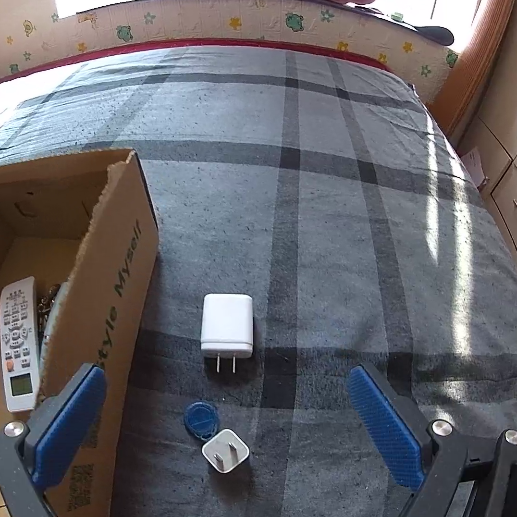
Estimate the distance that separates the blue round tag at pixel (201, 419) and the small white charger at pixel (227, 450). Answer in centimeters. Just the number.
3.7
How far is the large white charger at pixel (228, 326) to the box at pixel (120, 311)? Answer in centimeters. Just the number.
8.7
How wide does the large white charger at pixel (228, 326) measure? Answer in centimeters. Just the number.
4.2
